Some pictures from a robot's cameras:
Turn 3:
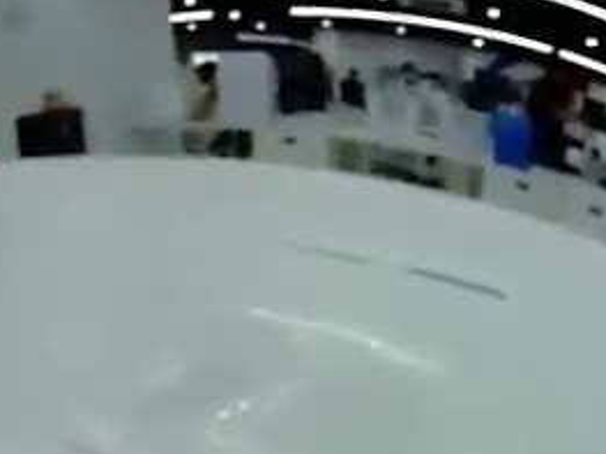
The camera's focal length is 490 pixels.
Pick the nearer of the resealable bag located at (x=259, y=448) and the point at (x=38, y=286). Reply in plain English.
From the camera's viewpoint, the closer of the resealable bag located at (x=259, y=448) and the point at (x=38, y=286) is the resealable bag located at (x=259, y=448).
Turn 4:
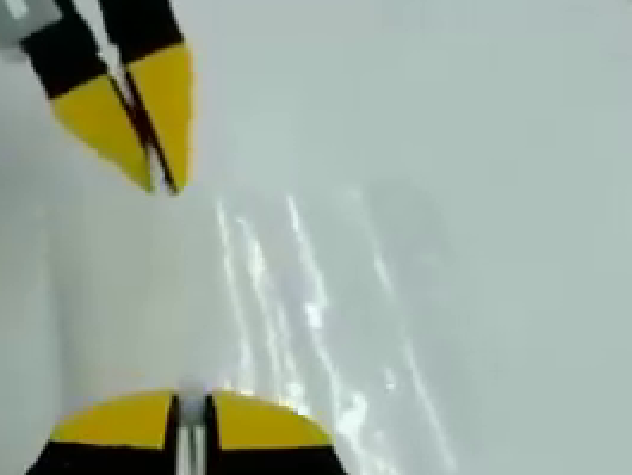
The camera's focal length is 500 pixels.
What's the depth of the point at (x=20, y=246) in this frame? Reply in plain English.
The estimated depth of the point at (x=20, y=246) from the camera is 21.7 cm.
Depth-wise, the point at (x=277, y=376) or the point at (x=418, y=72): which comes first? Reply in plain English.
Comparing the point at (x=277, y=376) with the point at (x=418, y=72), the nearer to the camera is the point at (x=277, y=376).
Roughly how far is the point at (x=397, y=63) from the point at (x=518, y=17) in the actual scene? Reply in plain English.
The distance from the point at (x=397, y=63) to the point at (x=518, y=17) is 27.0 cm.
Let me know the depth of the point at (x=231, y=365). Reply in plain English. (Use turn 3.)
The image puts the point at (x=231, y=365) at a depth of 32.3 cm.
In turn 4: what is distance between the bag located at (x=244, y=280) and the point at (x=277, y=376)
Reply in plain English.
The real-world distance between the bag located at (x=244, y=280) and the point at (x=277, y=376) is approximately 5.1 cm.
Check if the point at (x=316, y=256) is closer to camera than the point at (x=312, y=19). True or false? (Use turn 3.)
True
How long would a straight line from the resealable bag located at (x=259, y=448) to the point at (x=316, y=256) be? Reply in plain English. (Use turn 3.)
The 3D distance between the resealable bag located at (x=259, y=448) and the point at (x=316, y=256) comes to 32.7 cm.
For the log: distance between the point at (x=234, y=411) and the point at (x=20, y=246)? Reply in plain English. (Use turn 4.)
A string stretched from the point at (x=234, y=411) to the point at (x=20, y=246) would measure 17.0 cm.
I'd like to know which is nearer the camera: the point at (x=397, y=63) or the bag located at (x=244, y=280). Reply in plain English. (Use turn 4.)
From the camera's viewpoint, the closer of the point at (x=397, y=63) and the bag located at (x=244, y=280) is the bag located at (x=244, y=280).
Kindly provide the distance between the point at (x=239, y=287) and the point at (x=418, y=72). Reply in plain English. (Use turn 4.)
A string stretched from the point at (x=239, y=287) to the point at (x=418, y=72) would measure 25.9 cm.
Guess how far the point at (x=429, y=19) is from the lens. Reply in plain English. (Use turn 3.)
Seen from the camera, the point at (x=429, y=19) lies at a depth of 487.0 cm.
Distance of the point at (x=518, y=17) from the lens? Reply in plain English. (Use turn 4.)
Along the camera's viewing axis, the point at (x=518, y=17) is 55.4 cm out.
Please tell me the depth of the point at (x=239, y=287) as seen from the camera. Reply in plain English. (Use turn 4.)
The depth of the point at (x=239, y=287) is 24.2 cm.
